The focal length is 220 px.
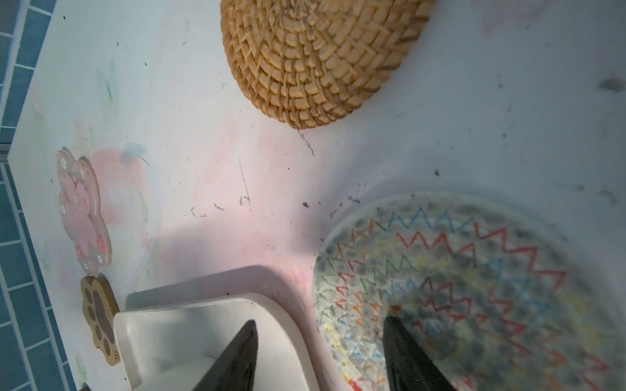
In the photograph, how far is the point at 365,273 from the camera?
10.5cm

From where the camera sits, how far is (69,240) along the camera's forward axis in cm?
33.4

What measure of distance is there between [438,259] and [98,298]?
0.403 m

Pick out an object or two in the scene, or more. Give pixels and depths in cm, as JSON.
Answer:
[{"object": "patterned coaster", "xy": [474, 287], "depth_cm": 8.4}]

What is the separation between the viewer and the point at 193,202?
0.538 ft

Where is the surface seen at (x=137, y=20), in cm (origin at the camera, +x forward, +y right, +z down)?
(16.4, -13.4, -12.8)

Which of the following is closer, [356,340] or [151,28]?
[356,340]

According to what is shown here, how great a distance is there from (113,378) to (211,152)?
1.351ft

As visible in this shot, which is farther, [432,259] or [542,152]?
[432,259]

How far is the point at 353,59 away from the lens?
89mm

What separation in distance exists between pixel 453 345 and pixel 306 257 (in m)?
0.074

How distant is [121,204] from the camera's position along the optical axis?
22.5cm

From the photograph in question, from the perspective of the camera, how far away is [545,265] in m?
0.073

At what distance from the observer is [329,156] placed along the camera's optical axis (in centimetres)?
10.5

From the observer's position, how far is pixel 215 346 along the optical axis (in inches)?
6.84

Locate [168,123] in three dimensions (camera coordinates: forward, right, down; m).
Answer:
(0.164, -0.111, -0.057)

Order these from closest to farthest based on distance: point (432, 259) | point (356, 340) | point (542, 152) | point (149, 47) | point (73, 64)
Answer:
point (542, 152)
point (432, 259)
point (356, 340)
point (149, 47)
point (73, 64)

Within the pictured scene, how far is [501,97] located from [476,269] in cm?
5.7
